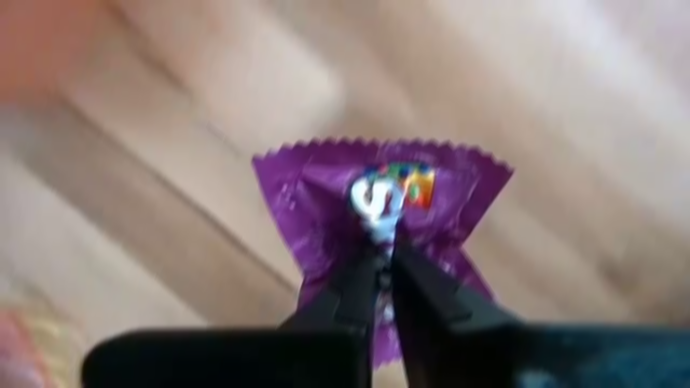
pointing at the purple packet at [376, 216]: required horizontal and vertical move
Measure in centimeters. Needs 0.4 cm to the left and 1.5 cm up to point at the purple packet at [376, 216].
